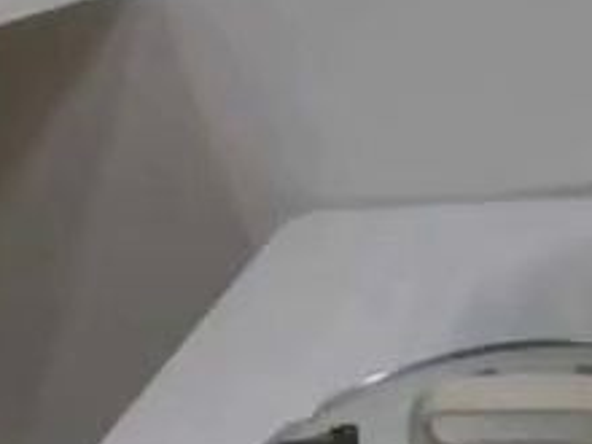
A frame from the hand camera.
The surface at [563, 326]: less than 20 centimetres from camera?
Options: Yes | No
No
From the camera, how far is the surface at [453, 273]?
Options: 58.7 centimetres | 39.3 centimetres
58.7 centimetres
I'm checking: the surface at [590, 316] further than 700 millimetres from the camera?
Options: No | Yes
No
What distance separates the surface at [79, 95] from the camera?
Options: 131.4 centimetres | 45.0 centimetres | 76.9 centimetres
76.9 centimetres
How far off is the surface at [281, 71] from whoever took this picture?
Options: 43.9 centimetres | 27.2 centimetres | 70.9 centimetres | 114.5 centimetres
70.9 centimetres
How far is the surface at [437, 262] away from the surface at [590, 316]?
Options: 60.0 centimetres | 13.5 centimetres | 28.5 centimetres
13.5 centimetres
